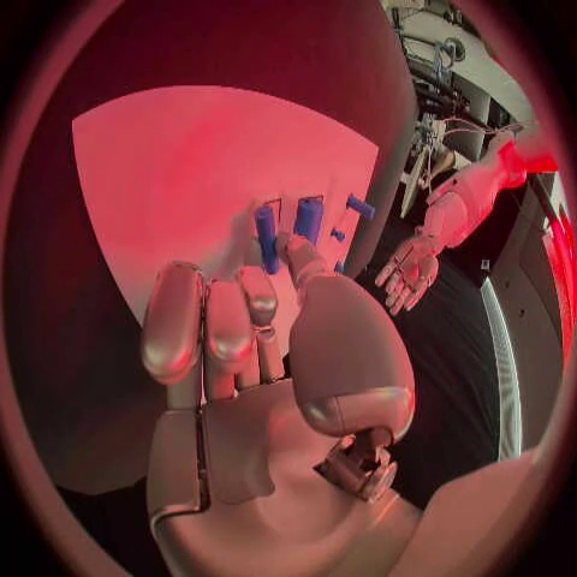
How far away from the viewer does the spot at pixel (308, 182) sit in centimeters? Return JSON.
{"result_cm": 15.8}

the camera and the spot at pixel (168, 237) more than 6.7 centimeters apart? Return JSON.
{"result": true}

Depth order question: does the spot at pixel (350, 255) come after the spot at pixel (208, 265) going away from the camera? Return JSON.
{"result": true}

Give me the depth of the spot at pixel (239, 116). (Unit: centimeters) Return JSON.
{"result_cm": 8.2}

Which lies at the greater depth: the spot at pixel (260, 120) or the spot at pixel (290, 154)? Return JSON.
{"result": "spot at pixel (290, 154)"}

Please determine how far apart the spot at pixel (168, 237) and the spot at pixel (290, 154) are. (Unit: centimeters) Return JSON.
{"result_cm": 11.3}

